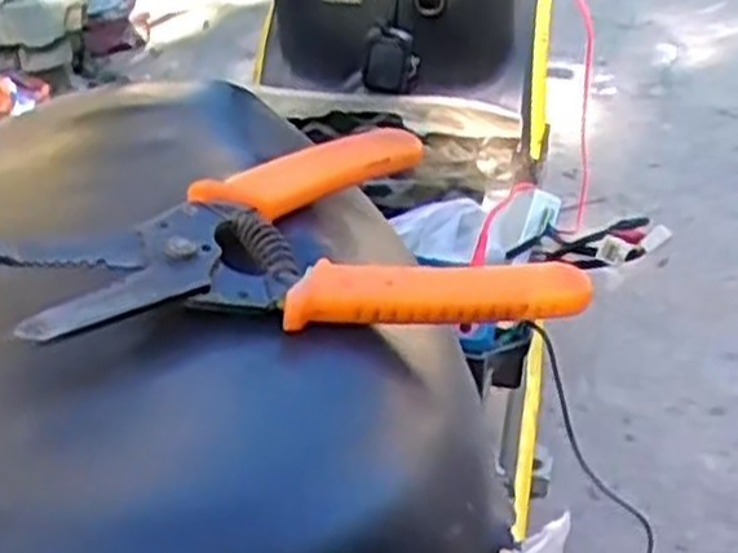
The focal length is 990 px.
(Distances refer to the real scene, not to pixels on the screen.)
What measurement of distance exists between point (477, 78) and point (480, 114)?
6.8 cm

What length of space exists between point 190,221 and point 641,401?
3.555 feet

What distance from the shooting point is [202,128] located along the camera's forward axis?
36.4 cm

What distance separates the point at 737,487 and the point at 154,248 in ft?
3.443

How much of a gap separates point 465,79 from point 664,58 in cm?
140.0

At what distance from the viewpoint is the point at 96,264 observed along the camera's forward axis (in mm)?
255

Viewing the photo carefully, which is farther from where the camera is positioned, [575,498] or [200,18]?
[200,18]

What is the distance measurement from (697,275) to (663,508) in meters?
0.422

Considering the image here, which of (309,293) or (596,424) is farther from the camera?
(596,424)

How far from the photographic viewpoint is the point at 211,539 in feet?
0.687

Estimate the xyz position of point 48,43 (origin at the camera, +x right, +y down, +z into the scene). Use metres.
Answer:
(-0.604, -0.439, 1.857)

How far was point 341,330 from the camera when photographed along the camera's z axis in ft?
0.853

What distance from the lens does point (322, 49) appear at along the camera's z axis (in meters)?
0.818

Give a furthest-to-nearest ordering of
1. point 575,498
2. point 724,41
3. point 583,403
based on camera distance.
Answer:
point 724,41 → point 583,403 → point 575,498

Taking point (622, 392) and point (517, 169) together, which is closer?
point (517, 169)

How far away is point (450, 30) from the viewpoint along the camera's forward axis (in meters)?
0.799

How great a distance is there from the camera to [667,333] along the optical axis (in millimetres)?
1360

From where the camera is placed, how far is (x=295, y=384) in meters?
0.245

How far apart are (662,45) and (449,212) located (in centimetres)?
157.3

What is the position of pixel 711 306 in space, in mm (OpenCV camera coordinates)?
(475, 42, 1392)

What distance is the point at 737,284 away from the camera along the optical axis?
1450mm

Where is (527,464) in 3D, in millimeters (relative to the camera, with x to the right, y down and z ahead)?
(135, 160, 851)

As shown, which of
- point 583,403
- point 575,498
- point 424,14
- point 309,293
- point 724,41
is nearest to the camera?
point 309,293
